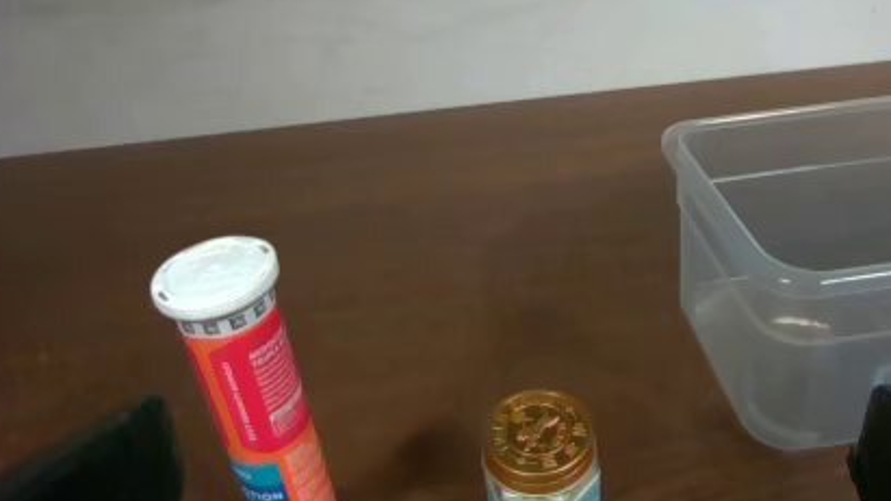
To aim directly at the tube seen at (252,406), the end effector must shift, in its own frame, down.
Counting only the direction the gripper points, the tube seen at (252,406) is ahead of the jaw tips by 8.6 centimeters.
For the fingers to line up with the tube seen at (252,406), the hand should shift 8.0 centimeters left.
